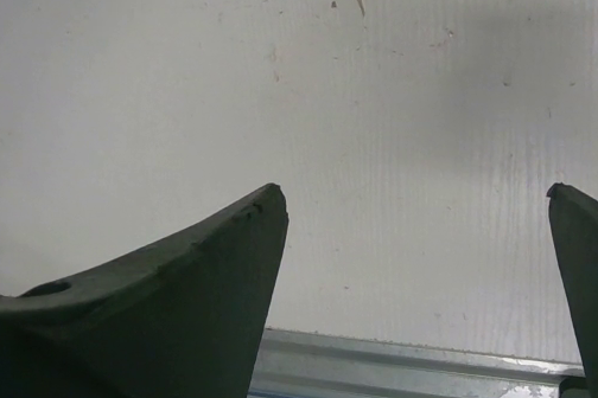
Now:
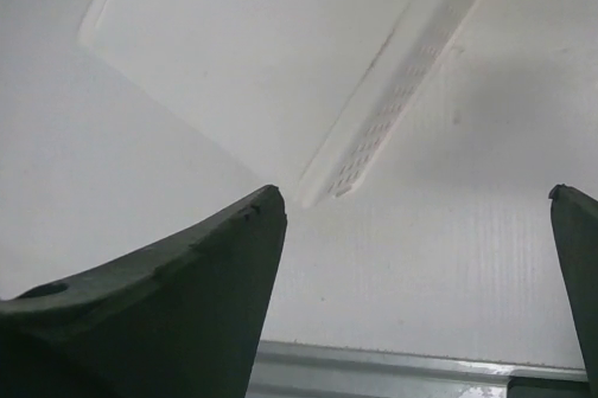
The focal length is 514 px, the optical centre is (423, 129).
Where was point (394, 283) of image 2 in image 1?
[429, 272]
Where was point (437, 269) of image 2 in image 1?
[480, 258]
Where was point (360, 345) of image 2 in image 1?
[390, 337]
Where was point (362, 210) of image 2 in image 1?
[391, 189]
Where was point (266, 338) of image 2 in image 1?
[286, 328]
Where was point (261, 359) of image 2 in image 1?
[281, 349]
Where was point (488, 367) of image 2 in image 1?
[538, 365]
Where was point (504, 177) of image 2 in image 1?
[566, 152]
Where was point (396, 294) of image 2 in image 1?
[432, 284]
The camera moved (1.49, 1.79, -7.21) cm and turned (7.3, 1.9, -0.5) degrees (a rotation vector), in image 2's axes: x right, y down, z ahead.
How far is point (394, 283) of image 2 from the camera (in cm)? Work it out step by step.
In image 1: (429, 272)
Lens distortion: small
Corrected for the turn = (429, 272) rotated by (-7.3, -1.9, 0.5) degrees = (410, 346)
Disparity in y = 346 - 283 = 63 px
Pixels from centre = 346 - 129 = 217 px
Depth = (focal length × move down - pixels from centre × move ahead) / disparity = (514 × 1.79 - 217 × (-7.21)) / 63 = (920.06 - (-1564.57)) / 63 = 2484.63 / 63 = 39.4 cm
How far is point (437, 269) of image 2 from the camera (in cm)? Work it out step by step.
In image 1: (480, 258)
Lens distortion: small
Corrected for the turn = (480, 258) rotated by (-7.3, -1.9, 0.5) degrees = (463, 330)
Disparity in y = 330 - 269 = 61 px
Pixels from centre = 330 - 129 = 201 px
Depth = (focal length × move down - pixels from centre × move ahead) / disparity = (514 × 1.79 - 201 × (-7.21)) / 61 = (920.06 - (-1449.21)) / 61 = 2369.27 / 61 = 38.8 cm
